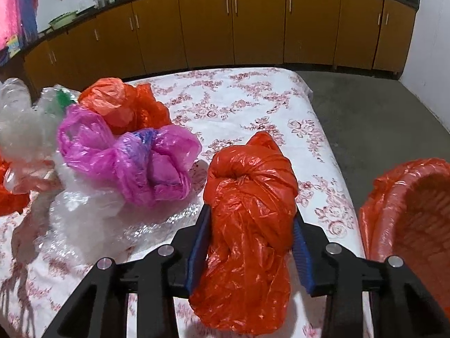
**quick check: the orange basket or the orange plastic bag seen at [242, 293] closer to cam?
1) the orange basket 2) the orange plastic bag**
2

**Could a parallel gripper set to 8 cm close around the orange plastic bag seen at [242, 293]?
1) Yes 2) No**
1

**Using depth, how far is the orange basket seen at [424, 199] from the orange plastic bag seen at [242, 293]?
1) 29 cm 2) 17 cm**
1

